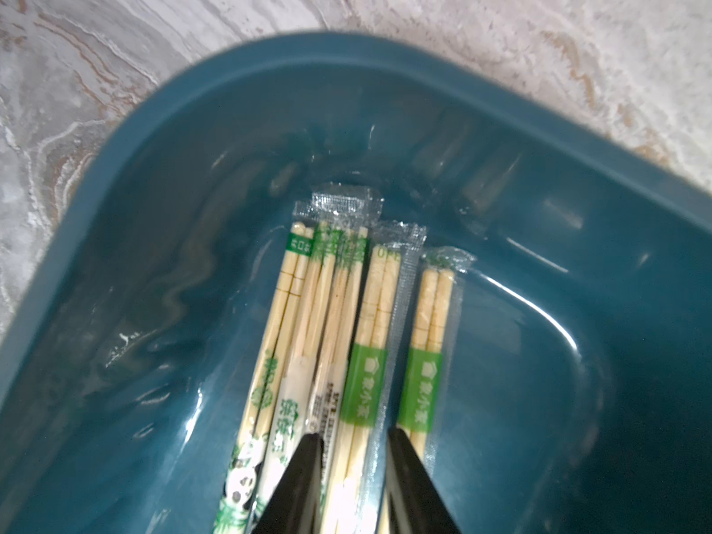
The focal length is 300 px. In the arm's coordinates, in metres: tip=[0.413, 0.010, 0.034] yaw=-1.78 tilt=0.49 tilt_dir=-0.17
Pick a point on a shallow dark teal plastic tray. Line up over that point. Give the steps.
Shallow dark teal plastic tray: at (614, 421)
Where the gripper would land: (354, 423)
Offset right in the picture ~ 0.095 m
Offset up in the picture ~ 0.001 m
Picture right, in the arm's axes = (cos(yaw), sin(yaw)) = (cos(-1.78), sin(-1.78)) = (-0.208, -0.978)
Picture up, in the arm's axes = (-sin(yaw), cos(yaw)) = (0.978, -0.208)
Move = offset right * picture right + offset up * picture up = 0.095 * (-0.208, -0.978) + 0.001 * (0.978, -0.208) = (-0.019, -0.093) m
New position = tip + move = (0.413, 0.010) + (-0.019, -0.093) = (0.394, -0.083) m
Length of the move = sqrt((-0.019)**2 + (-0.093)**2) = 0.095 m
Lined up to begin with (within 0.02 m)? 0.095 >= 0.02, so no
